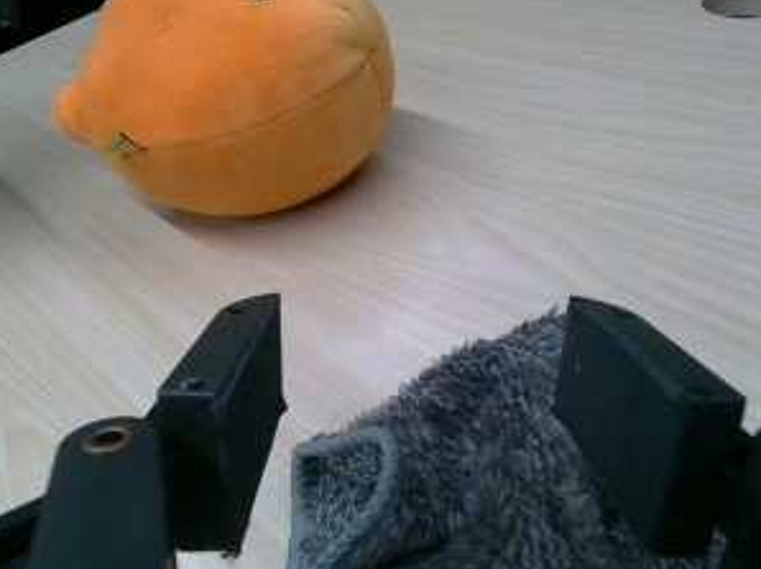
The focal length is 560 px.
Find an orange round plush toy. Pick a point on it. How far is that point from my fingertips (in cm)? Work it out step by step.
Where the fingertips would meet: pixel (410, 325), depth ≈ 11.2 cm
Orange round plush toy: pixel (233, 95), depth ≈ 21.2 cm
Forward = object depth - fingertip depth = 21.2 - 11.2 = 10.0 cm
Right of the fingertips ≈ -6.0 cm
Down from the fingertips ≈ -8.2 cm
Total distance = √(forward² + right² + down²) = √(10.0² + (-6.0)² + (-8.2)²) = 14.3 cm
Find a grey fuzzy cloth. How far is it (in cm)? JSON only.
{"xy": [466, 496], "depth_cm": 13.3}
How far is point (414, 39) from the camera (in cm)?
38.8
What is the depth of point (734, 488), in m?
0.066
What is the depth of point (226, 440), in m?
0.072
